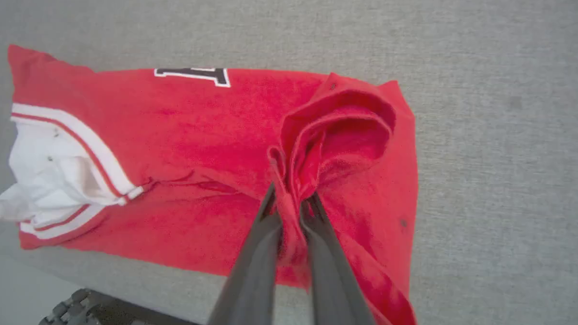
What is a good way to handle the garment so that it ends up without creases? Spread it flat and smooth it out
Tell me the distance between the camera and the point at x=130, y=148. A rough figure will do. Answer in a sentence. Seen from the camera, the point at x=130, y=148 lies at a depth of 16 centimetres.
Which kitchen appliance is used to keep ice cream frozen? A freezer
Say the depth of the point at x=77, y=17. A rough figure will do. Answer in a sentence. In this image, the depth of the point at x=77, y=17 is roughly 22 centimetres.
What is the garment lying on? The garment is lying on a plain grey surface.
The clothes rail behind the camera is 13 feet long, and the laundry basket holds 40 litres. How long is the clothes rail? The clothes rail is 13 feet long.
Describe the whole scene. A crumpled red garment with white striped trim at one end is spread across a grey surface. Two dark, blurry gripper fingers reach in from the bottom edge, by a raised fold in the fabric.
